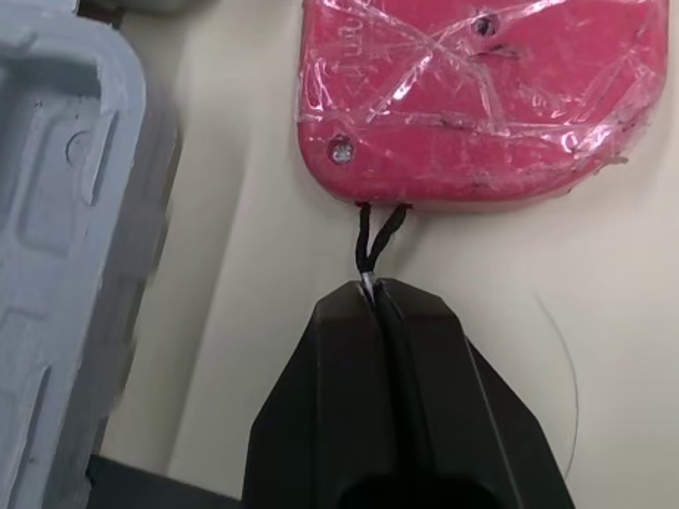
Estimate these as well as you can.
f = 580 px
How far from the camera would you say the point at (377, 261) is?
10.5 centimetres
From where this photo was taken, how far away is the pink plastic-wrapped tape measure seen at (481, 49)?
9.1 centimetres
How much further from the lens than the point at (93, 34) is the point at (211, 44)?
2.2 centimetres
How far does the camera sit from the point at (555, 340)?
10.4 centimetres
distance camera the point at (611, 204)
10.4 centimetres
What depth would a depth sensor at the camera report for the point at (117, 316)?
9.7 centimetres
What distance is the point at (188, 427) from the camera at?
10.8 centimetres
